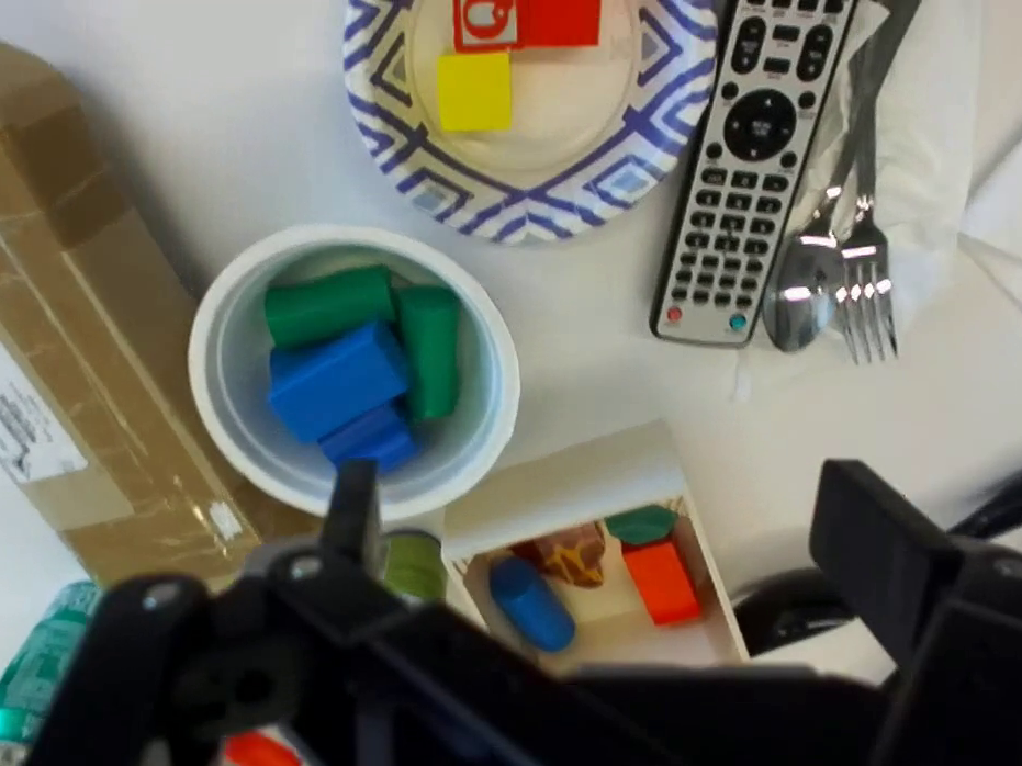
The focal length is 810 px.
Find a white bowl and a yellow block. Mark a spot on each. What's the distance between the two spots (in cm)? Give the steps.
White bowl: at (492, 440), depth ≈ 36.7 cm
Yellow block: at (475, 92), depth ≈ 34.3 cm
Gap across the image ≈ 15.0 cm
Depth gap = 36.7 - 34.3 = 2.4 cm
Distance = √(gap across the image² + depth gap²) = √(15.0² + 2.4²) = 15.2 cm
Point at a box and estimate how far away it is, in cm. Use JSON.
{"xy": [573, 484], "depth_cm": 41.1}
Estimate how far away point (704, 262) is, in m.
0.382
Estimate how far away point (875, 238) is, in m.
0.385
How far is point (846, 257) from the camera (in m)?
0.387
